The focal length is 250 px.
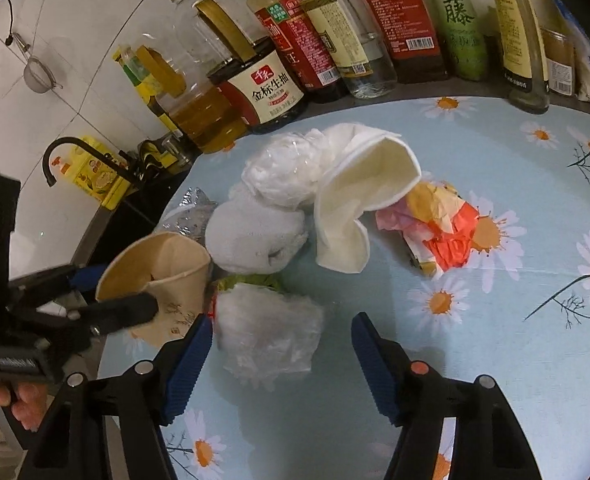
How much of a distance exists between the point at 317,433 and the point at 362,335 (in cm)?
6.9

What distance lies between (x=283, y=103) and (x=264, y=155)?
19.8 cm

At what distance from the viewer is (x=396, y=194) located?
0.105 meters

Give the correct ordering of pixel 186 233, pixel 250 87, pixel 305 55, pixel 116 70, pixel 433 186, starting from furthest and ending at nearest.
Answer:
1. pixel 116 70
2. pixel 250 87
3. pixel 305 55
4. pixel 186 233
5. pixel 433 186

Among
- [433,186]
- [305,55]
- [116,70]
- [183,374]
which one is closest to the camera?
[183,374]

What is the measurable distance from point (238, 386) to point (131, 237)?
2.232ft

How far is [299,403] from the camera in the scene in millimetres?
125

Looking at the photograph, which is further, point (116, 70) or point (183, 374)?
point (116, 70)

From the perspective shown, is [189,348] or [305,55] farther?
[305,55]

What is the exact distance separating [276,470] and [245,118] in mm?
373

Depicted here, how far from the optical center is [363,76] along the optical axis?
0.230 meters

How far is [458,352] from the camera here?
10.0cm

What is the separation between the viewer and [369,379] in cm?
8.4

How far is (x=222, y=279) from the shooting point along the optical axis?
0.571 ft

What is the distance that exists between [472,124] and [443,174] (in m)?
0.076

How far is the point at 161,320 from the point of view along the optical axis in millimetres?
148

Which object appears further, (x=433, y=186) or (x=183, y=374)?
(x=433, y=186)

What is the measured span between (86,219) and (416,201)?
848 mm

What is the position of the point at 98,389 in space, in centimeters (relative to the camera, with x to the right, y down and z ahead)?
(-6.7, 5.1, 5.5)

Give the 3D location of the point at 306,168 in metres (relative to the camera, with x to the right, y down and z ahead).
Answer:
(0.007, -0.040, 0.139)

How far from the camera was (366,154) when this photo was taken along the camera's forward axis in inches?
3.84

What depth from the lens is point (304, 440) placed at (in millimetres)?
110

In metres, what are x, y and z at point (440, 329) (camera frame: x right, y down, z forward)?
(0.078, 0.046, 0.112)
